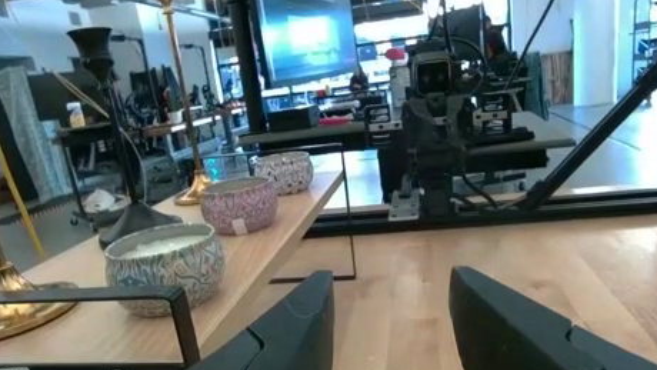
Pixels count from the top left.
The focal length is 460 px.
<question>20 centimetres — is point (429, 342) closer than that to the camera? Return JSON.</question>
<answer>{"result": false}</answer>
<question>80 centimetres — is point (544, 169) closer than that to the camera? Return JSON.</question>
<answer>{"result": false}</answer>
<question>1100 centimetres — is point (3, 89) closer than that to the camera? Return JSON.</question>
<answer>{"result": true}</answer>
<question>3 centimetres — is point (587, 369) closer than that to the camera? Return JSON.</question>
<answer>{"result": false}</answer>
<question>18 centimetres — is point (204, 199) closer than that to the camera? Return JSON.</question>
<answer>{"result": false}</answer>
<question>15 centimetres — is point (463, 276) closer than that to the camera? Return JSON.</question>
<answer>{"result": true}</answer>
